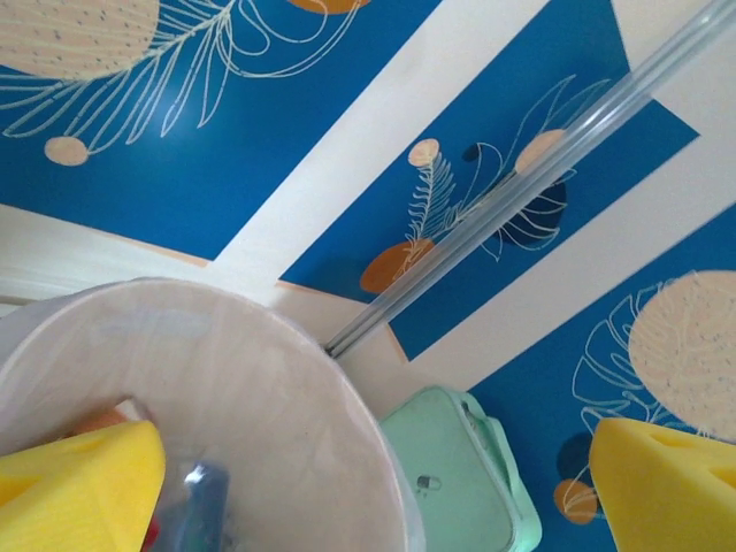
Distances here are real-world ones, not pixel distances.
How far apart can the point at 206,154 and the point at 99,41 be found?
15.1cm

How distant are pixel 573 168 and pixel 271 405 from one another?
65.8 centimetres

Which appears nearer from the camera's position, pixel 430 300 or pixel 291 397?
pixel 291 397

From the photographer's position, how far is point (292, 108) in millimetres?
518

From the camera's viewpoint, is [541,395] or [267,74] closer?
[267,74]

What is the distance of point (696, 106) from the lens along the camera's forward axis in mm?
686

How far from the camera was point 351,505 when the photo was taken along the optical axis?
1.128ft

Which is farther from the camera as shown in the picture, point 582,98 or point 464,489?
point 582,98

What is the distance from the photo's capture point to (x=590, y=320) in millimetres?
720

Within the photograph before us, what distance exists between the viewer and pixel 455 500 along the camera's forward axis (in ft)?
2.08

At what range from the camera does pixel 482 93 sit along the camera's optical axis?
62.3 cm

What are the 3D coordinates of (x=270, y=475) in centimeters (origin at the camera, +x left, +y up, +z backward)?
(8.5, -17.4, -39.1)

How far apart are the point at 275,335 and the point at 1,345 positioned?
0.18 m

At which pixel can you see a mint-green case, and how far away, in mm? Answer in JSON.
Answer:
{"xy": [449, 483], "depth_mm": 649}

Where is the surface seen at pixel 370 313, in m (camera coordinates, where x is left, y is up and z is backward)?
(-0.004, -0.080, -0.948)

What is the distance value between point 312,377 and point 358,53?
1.168 feet

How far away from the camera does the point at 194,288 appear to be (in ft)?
1.07

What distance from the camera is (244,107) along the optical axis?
49.3 centimetres
